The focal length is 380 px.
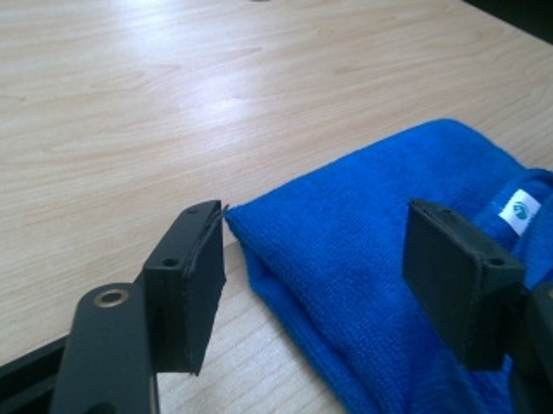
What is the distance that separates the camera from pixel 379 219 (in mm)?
162

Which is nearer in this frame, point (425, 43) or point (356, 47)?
point (356, 47)

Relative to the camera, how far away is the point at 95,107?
0.735 ft

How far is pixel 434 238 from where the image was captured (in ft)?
0.268

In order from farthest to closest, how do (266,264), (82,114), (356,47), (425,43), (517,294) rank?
(425,43) → (356,47) → (82,114) → (266,264) → (517,294)

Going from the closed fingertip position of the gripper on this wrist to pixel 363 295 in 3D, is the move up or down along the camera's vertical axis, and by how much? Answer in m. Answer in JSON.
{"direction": "down", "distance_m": 0.024}

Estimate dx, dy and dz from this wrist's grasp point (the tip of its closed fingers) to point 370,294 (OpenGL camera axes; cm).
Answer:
(2.4, -2.3, -1.9)

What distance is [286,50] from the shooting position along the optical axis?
30.5cm

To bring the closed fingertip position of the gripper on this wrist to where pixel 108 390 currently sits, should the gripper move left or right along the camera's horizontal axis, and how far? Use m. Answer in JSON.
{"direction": "left", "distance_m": 0.031}

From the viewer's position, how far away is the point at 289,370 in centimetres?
14.2

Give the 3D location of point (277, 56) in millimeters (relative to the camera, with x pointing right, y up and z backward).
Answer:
(1, 120, -297)

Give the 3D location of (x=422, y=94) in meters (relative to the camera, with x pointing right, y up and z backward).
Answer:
(0.114, 0.089, -0.292)

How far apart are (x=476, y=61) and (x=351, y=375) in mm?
339

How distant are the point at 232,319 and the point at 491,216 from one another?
0.113 meters

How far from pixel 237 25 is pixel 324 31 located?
79 mm

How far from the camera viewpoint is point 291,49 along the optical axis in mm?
308

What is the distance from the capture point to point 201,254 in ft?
0.252

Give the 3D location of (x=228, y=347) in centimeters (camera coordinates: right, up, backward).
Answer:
(-1.8, -5.4, -14.4)

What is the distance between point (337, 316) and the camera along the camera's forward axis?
0.417 feet

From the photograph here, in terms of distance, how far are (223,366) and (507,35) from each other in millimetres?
453

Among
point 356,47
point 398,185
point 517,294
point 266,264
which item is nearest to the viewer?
point 517,294

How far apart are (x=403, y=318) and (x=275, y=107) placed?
168 mm

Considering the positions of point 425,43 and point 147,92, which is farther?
point 425,43

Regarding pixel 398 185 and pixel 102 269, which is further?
pixel 398 185

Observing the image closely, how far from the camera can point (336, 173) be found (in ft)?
0.578

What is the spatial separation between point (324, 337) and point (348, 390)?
0.063 ft

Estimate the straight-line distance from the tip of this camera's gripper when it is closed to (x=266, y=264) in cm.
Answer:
4.2
